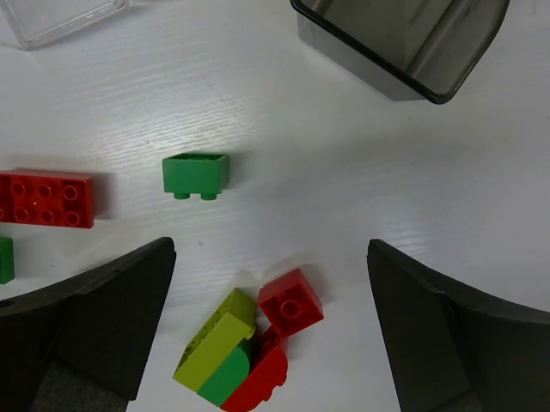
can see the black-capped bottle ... no
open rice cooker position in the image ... no open rice cooker in this image
